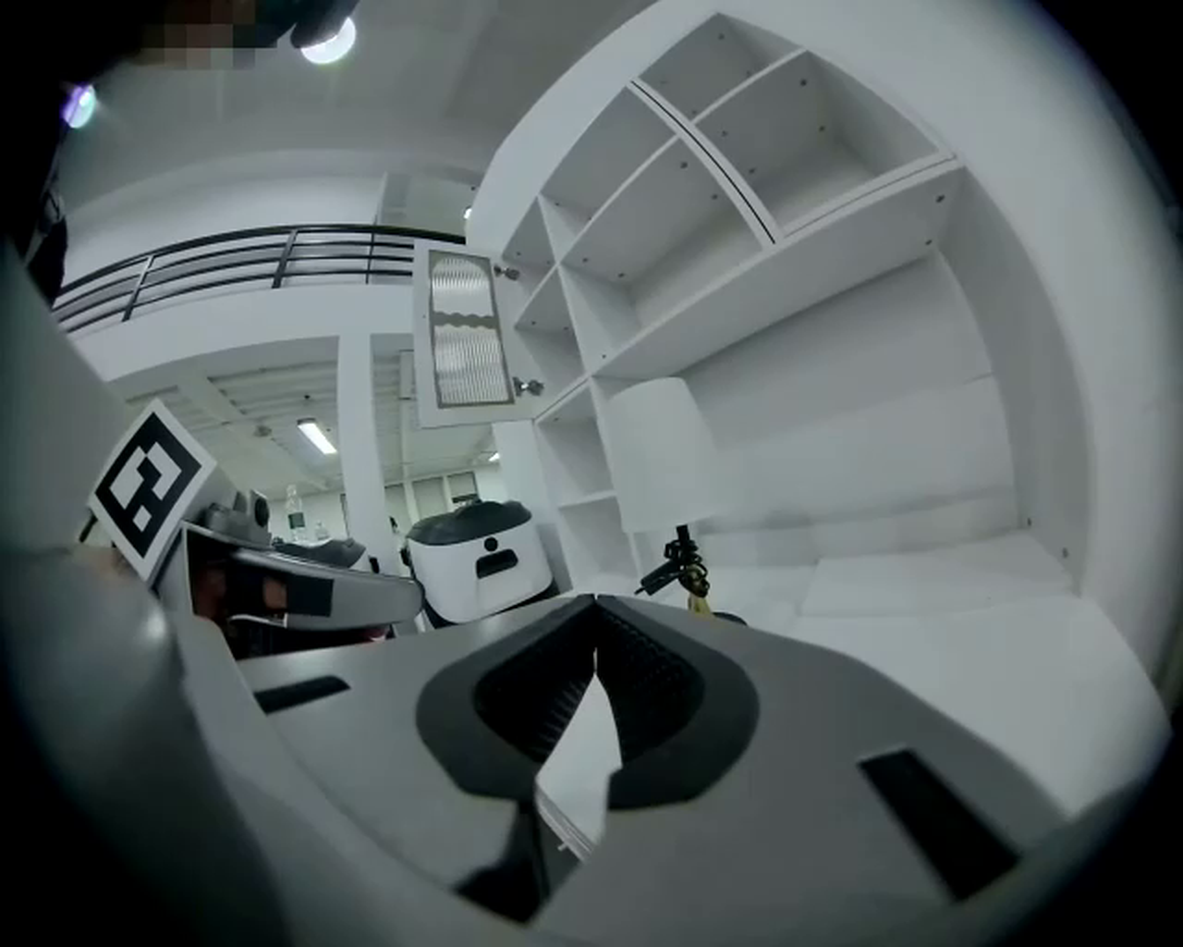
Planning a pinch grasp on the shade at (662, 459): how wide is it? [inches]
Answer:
about 4.9in
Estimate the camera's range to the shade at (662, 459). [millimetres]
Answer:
about 306mm
